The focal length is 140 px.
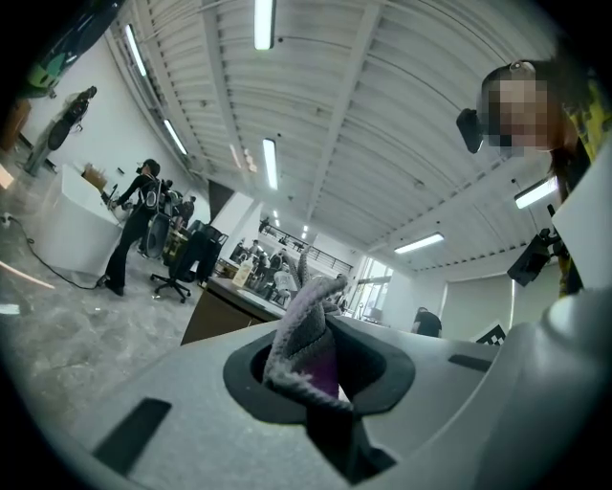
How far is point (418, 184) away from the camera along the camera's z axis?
1.757 meters

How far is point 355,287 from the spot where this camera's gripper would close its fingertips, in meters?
5.078

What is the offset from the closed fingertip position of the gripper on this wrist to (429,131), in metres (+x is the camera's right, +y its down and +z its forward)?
(1.292, -1.321, 0.990)

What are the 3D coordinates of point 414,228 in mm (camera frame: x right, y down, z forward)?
(2008, -328, 2540)

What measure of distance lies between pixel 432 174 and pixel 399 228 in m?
1.488

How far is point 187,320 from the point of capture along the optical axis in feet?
4.240

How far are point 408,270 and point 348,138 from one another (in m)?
4.217

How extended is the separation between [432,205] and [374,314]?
379.5 centimetres

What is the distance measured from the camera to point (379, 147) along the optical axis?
1.610 m

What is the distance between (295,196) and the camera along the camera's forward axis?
11.751 feet

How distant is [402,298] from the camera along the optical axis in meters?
4.175

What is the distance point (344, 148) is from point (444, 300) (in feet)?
13.733

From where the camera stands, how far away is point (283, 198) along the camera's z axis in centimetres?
392.5

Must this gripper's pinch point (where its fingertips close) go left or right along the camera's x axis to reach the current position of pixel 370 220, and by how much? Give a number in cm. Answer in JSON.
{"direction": "right", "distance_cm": 127.9}

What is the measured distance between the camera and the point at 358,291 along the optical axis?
4.756 metres

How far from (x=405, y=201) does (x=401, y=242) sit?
132.4 cm

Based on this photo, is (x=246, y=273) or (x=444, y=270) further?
(x=444, y=270)

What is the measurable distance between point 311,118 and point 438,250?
144.97 inches

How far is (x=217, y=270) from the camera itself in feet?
10.601

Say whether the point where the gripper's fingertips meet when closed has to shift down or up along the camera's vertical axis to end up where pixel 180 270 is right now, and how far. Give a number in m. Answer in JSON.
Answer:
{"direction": "down", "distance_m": 0.269}

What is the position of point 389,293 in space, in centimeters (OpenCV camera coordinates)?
(276.4, 177.3, 477.7)

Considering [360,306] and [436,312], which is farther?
[360,306]

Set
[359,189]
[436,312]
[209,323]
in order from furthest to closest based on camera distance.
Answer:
1. [436,312]
2. [359,189]
3. [209,323]

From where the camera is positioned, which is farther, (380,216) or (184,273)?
(380,216)

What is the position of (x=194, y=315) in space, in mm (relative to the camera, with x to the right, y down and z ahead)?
(-830, 494, 783)

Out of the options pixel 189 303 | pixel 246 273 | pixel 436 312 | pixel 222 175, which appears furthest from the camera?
pixel 222 175

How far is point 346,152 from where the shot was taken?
190.5cm
